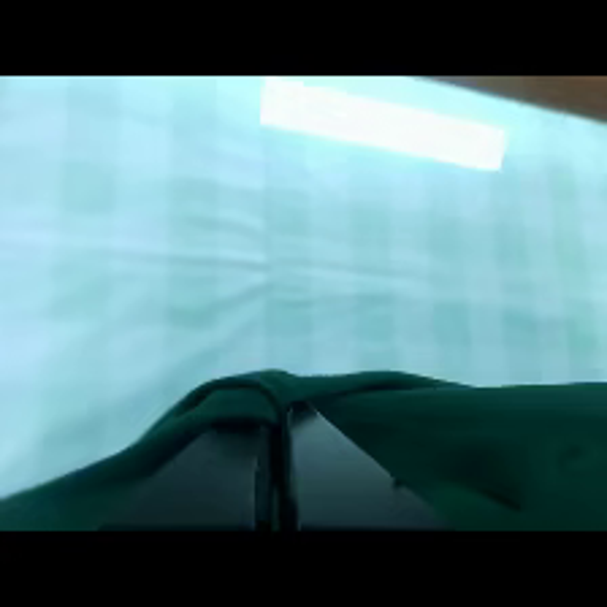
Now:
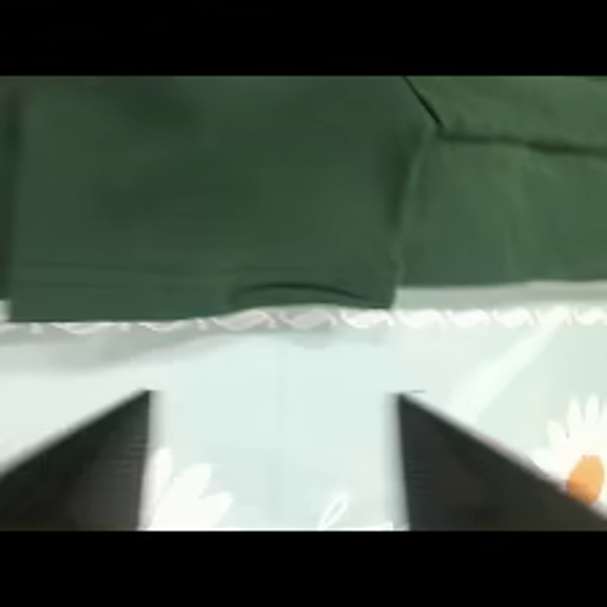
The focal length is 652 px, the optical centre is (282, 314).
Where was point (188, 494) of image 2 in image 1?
out of view
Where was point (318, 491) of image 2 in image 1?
out of view
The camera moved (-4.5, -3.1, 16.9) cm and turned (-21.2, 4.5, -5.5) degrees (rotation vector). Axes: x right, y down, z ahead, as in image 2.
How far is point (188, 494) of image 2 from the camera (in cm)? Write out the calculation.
Same point in image 1: out of view, so can't triangulate
Estimated depth ≈ 29.8 cm
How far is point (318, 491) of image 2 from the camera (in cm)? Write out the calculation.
Same point in image 1: out of view, so can't triangulate
Estimated depth ≈ 33.3 cm
